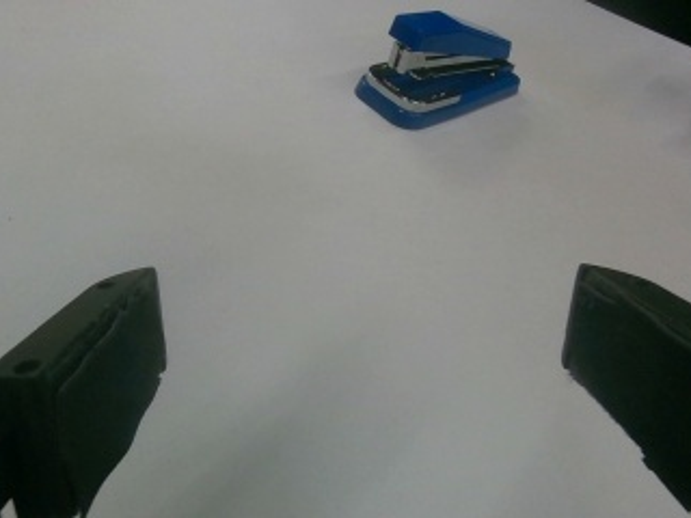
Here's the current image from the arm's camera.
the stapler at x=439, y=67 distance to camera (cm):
30.9
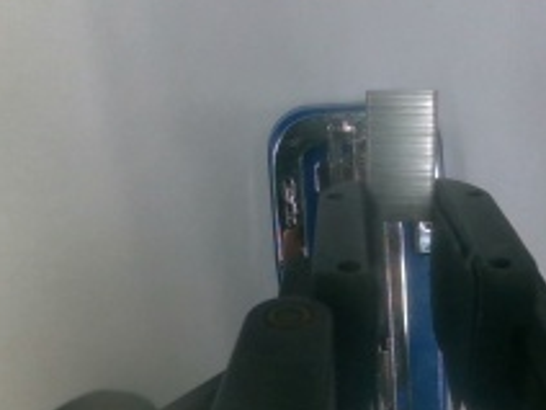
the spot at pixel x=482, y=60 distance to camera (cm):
18.1
